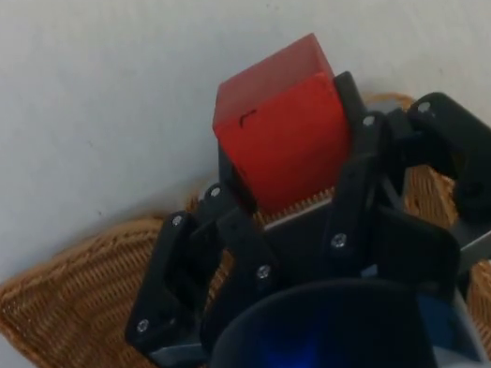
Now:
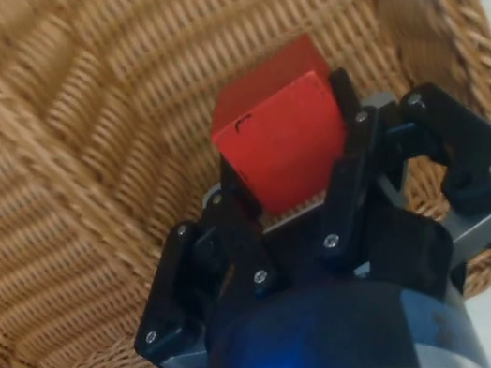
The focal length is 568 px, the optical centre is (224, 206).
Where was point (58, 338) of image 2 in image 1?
out of view
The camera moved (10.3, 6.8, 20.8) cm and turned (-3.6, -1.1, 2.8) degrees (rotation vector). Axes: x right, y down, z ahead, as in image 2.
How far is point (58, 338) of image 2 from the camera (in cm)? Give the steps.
In image 1: out of view, so can't triangulate
Depth ≈ 42.4 cm
